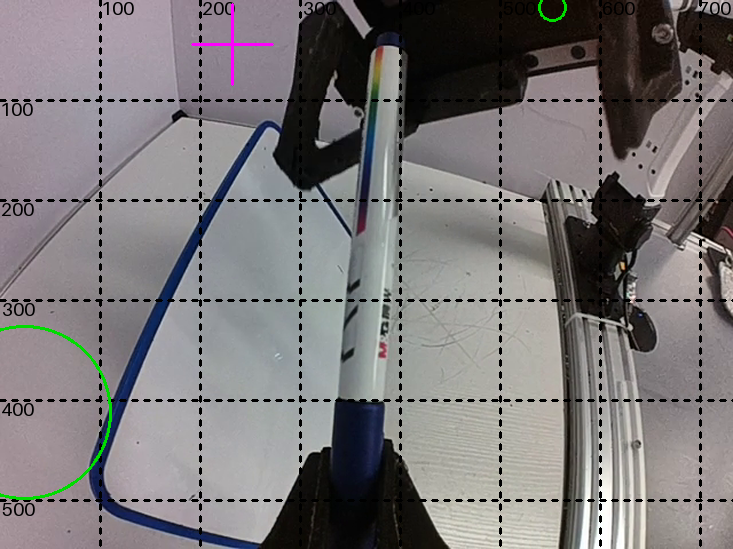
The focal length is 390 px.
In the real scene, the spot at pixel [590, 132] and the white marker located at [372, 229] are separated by 25.3 inches, point to point.
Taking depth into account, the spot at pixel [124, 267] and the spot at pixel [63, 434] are 8.6 inches apart.
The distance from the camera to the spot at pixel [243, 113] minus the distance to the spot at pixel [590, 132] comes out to 6.2 inches.
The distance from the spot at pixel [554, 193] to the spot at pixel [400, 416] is 18.9 inches.
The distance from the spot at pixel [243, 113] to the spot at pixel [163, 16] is 10.1 inches.
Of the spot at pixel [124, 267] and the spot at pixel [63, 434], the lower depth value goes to the spot at pixel [63, 434].
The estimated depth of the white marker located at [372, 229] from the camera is 3.3 inches.
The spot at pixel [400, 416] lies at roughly 13.8 inches from the camera.
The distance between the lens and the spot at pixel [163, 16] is 21.7 inches.
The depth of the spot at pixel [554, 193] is 24.0 inches.
